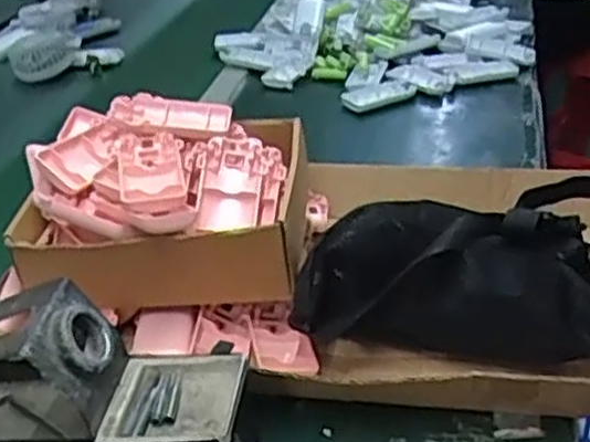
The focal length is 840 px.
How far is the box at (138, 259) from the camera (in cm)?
68.5
